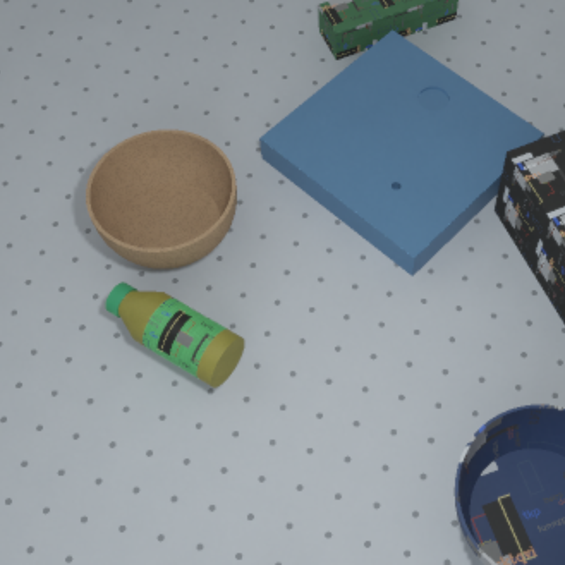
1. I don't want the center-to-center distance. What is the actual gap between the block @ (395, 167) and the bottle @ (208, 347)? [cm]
16
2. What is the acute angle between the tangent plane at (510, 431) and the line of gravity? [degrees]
16
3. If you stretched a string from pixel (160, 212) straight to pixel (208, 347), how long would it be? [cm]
19
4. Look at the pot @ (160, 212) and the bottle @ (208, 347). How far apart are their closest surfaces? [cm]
2
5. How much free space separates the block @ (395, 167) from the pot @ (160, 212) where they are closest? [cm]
5
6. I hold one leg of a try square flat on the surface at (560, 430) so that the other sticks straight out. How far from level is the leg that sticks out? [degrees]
15
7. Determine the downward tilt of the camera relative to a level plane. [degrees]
60
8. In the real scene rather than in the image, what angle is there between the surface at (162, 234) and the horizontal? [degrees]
0
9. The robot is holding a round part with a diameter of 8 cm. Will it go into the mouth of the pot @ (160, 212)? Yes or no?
Yes
